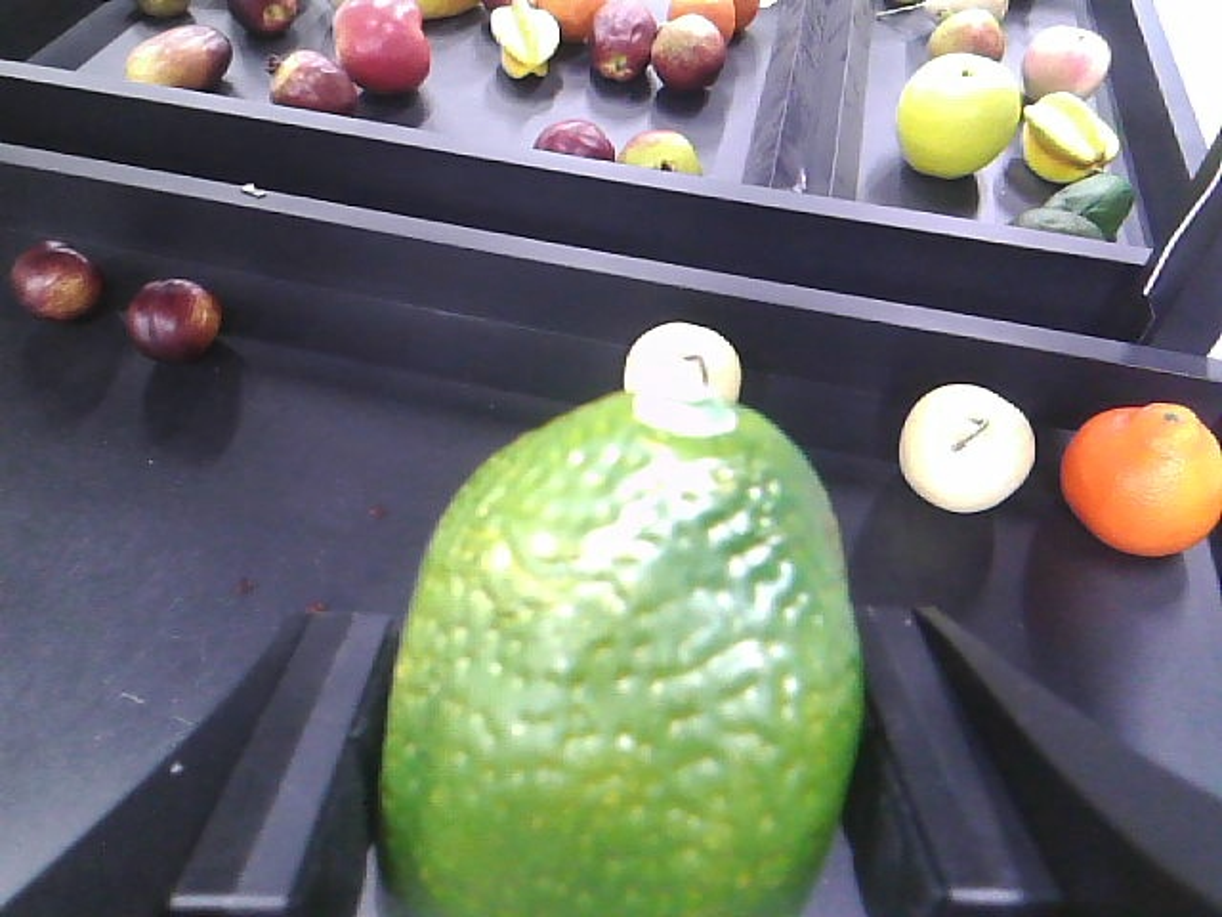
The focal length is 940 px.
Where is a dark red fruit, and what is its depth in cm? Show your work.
Position in the image: (58, 281)
Endpoints: (33, 314), (76, 250)
Span in the image = √((76 − 33)² + (314 − 250)²) = 77 px
Physical span ≈ 5.6 cm
Distance from the camera = focal length × physical span ÷ span in the image = 940 × 5.6 ÷ 77 = 68.4 cm
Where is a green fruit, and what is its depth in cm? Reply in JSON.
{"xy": [625, 721], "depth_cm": 9.2}
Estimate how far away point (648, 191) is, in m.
0.780
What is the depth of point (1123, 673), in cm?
56.8
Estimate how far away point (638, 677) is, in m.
0.093
